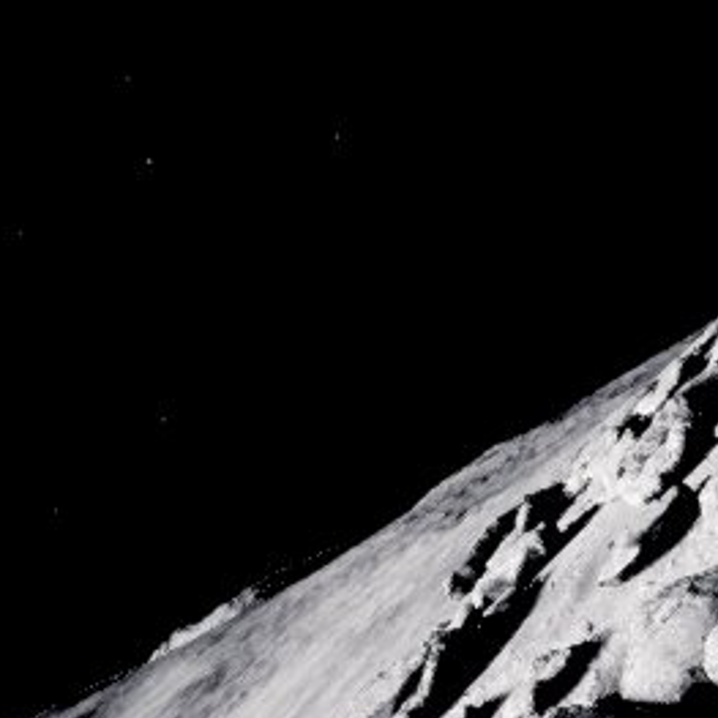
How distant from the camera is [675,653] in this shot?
9.73 ft

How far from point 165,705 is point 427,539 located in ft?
73.9

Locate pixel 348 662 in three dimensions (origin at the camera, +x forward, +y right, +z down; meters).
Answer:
(20.50, -0.28, 7.52)

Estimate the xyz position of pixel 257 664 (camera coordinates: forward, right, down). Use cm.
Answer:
(4424, -539, 1642)

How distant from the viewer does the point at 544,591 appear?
7.15 meters

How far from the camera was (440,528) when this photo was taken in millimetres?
51237

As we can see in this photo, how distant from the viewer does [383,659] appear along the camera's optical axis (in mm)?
14710

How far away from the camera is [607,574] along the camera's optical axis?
4958mm

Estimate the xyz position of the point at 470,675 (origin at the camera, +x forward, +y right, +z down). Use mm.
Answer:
(6857, 910, 2621)

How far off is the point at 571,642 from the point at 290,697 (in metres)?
21.0

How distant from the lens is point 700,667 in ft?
9.28

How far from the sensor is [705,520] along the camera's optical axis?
4426mm

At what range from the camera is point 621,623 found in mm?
4449

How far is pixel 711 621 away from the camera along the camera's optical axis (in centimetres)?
298
